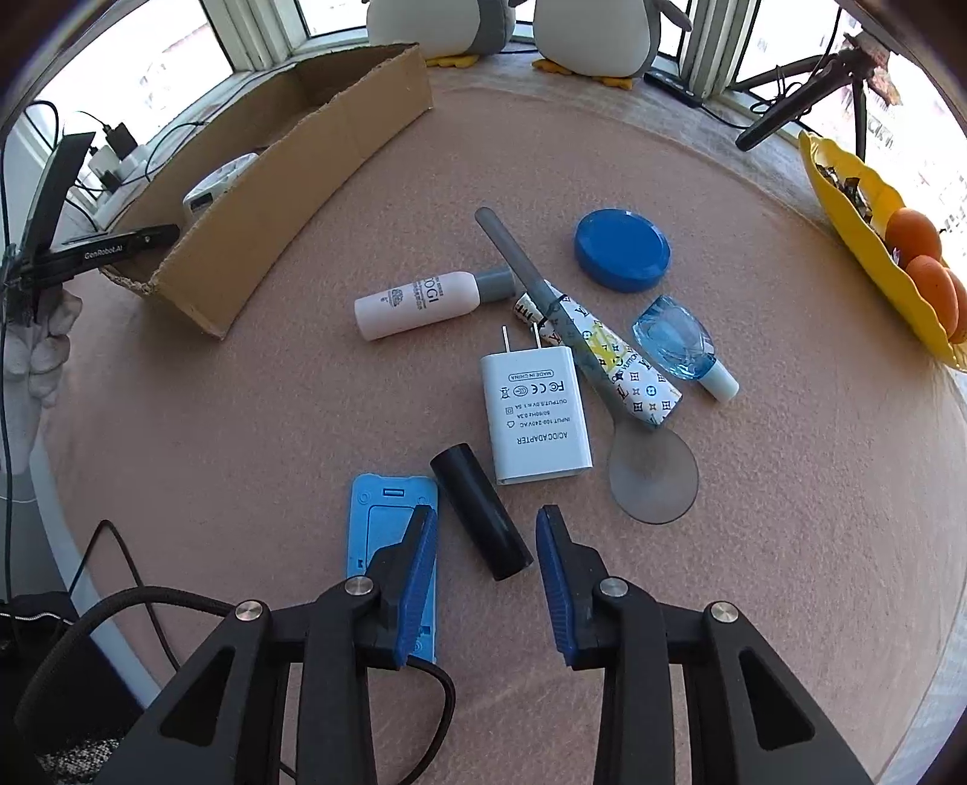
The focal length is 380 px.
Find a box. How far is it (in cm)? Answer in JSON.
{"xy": [354, 113], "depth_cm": 16.5}
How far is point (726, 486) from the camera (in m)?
0.141
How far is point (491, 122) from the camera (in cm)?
21.8
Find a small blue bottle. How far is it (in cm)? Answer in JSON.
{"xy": [676, 342], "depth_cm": 14.7}
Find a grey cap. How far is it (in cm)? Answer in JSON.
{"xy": [495, 284], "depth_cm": 15.8}
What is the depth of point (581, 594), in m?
0.074
